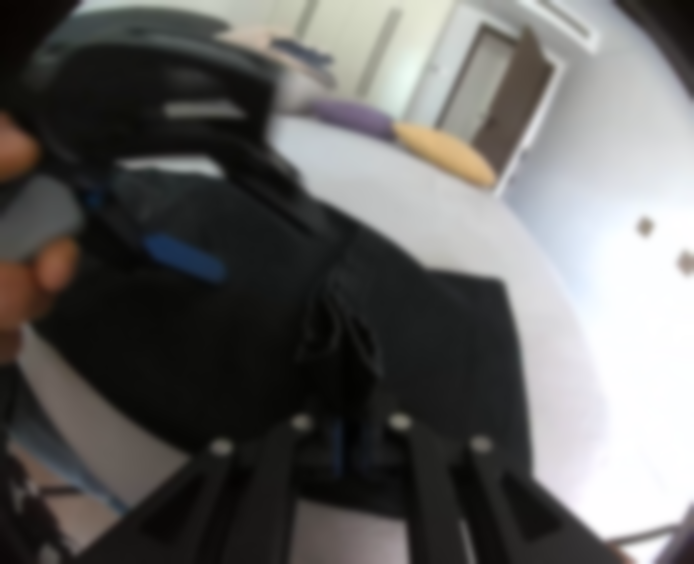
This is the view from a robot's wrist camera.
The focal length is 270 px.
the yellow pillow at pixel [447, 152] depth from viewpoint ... 0.832 m
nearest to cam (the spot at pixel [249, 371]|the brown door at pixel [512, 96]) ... The spot at pixel [249, 371]
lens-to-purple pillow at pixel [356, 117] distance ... 0.933 m
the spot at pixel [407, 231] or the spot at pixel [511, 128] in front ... The spot at pixel [407, 231]
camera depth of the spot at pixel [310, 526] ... 0.103 m
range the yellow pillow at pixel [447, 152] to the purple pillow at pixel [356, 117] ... 0.405 m
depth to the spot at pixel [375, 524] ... 0.109 m
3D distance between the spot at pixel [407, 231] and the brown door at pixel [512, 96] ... 2.943 m
